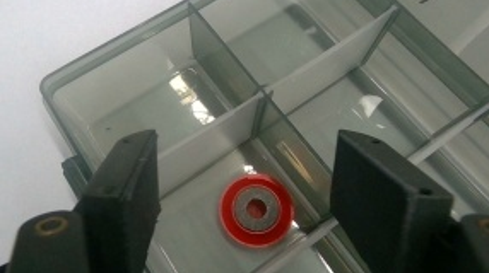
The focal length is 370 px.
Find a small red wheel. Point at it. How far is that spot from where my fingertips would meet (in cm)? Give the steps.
Where the fingertips would meet: at (240, 164), depth ≈ 11.2 cm
Small red wheel: at (255, 205), depth ≈ 15.2 cm
Ahead = object depth − fingertip depth = 15.2 − 11.2 = 4.0 cm
Right of the fingertips ≈ 0.9 cm
Down from the fingertips ≈ 1.9 cm
Distance = √(ahead² + right² + down²) = √(4.0² + 0.9² + 1.9²) = 4.5 cm
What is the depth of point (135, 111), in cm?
17.0
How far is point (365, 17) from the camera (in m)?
0.18
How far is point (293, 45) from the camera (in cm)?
18.2
